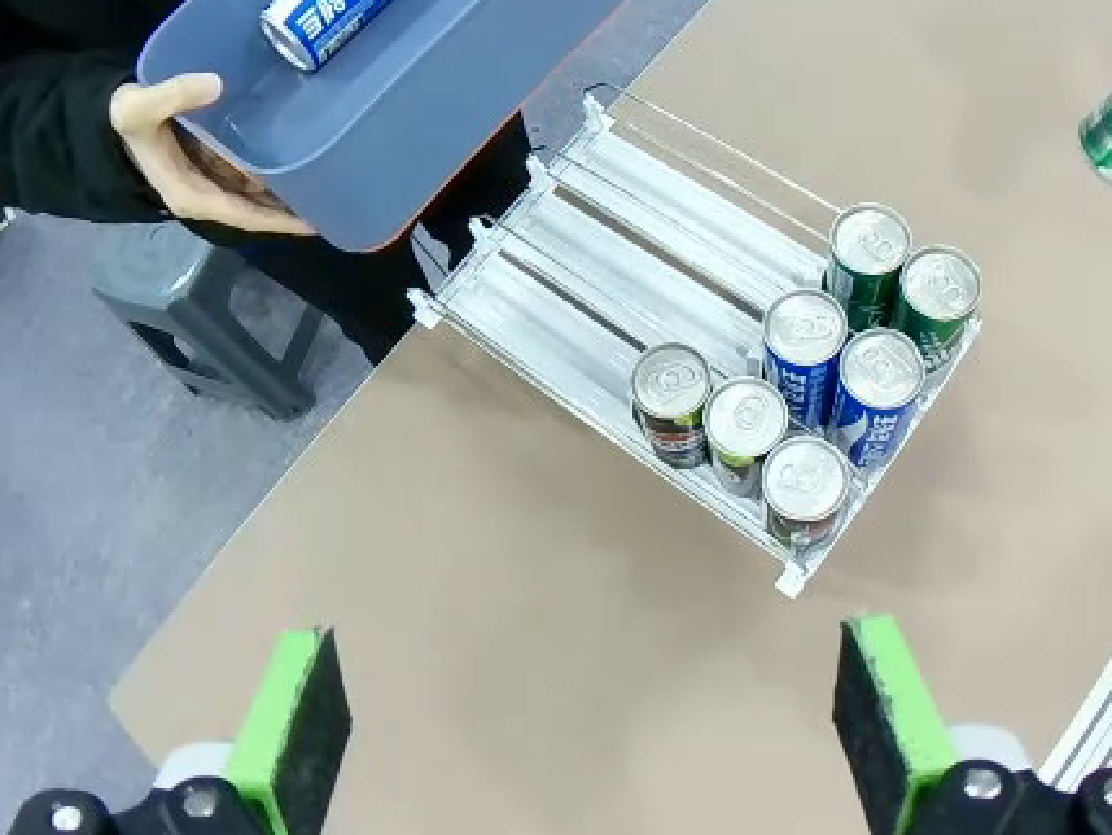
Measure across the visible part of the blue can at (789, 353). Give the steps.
True size ≈ 4.5 cm
Opposite edges: (762, 348), (835, 364)
Apparent size = √((835 − 762)² + (364 − 348)²) = 75 px
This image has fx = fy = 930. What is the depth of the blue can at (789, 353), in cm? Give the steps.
Depth = focal length × true size ÷ apparent size = 930 × 4.5 ÷ 75 = 55.8 cm
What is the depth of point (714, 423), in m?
0.560
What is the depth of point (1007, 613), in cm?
59.7
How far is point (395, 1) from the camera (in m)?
0.599
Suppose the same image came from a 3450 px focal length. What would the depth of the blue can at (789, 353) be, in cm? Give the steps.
Depth = focal length × true size ÷ apparent size = 3450 × 4.5 ÷ 75 = 207.0 cm
